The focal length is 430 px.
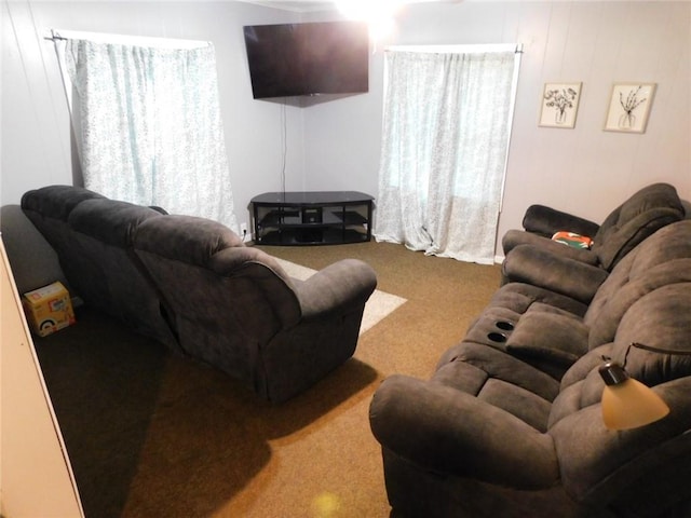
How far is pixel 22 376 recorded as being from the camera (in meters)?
0.95

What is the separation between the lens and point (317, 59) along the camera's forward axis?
13.8 ft

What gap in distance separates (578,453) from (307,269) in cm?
304

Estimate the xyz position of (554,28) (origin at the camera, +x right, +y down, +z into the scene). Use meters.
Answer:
(1.61, -1.77, 3.30)

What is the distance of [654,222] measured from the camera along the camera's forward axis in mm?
2373

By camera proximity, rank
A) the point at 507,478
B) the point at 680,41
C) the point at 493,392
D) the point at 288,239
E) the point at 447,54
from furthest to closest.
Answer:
the point at 288,239, the point at 447,54, the point at 680,41, the point at 493,392, the point at 507,478

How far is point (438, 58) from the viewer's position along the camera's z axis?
12.5ft

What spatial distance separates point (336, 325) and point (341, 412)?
0.44m

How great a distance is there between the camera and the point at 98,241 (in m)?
2.24

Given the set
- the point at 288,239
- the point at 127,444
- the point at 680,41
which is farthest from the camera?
the point at 288,239

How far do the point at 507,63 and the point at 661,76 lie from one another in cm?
107

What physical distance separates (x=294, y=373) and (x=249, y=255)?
0.79 meters

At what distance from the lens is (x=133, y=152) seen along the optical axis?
3365 millimetres

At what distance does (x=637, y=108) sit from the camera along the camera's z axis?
3115 mm

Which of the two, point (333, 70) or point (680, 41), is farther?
point (333, 70)

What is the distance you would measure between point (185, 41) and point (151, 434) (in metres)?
3.10

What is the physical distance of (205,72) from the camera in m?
3.70

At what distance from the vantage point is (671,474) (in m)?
1.05

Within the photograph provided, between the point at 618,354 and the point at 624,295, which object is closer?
the point at 618,354

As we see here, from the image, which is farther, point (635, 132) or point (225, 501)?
point (635, 132)

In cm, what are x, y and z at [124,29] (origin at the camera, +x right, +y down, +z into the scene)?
(-164, -170, 319)

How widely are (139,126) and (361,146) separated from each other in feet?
7.25

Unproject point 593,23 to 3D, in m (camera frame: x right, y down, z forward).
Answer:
(1.81, -1.73, 3.15)
